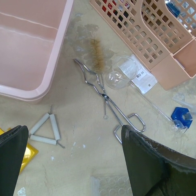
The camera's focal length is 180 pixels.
The forward distance from the fingertips along the gripper's axis to the brush at pixel (96, 55) is 0.300 m.
To bring the tool in line with the brush at pixel (96, 55), nudge it right.
